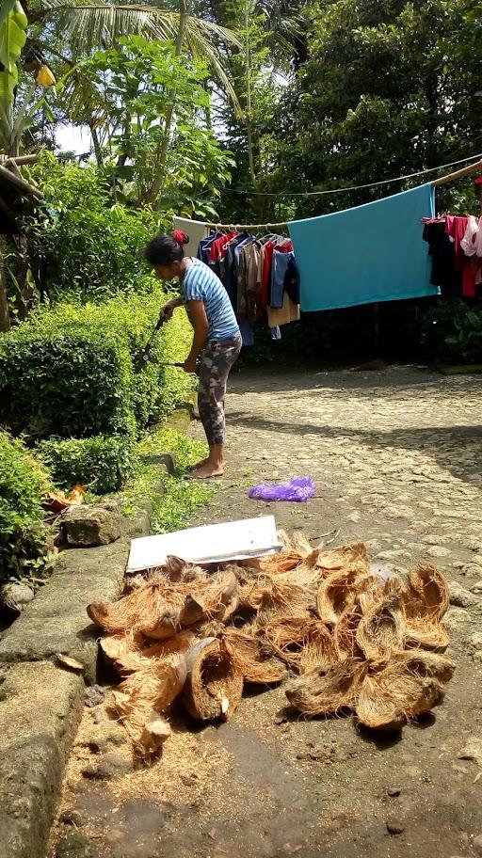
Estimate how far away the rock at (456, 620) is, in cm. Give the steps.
Edge pixels: (443, 618), (470, 618)
Actual span ≈ 12.3 cm
Apparent span = 470 − 443 = 27 px
Focal length ≈ 720 px
Depth = focal length × actual span / apparent span = 720 × 12.3 / 27 = 328.0 cm
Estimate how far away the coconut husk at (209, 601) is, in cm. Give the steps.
Edge pixels: (223, 570), (223, 621)
Actual span ≈ 22.5 cm
Apparent span = 621 − 570 = 51 px
Depth = focal length × actual span / apparent span = 720 × 22.5 / 51 = 317.6 cm
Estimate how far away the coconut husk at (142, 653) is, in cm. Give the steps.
Edge pixels: (99, 646), (198, 638)
Actual span ≈ 40.3 cm
Apparent span = √((198 − 99)² + (646 − 638)²) = 99 px
Depth = focal length × actual span / apparent span = 720 × 40.3 / 99 = 293.1 cm
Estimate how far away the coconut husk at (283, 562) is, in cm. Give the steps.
Edge pixels: (260, 568), (301, 556)
Actual span ≈ 21.7 cm
Apparent span = √((301 − 260)² + (568 − 556)²) = 43 px
Depth = focal length × actual span / apparent span = 720 × 21.7 / 43 = 363.3 cm
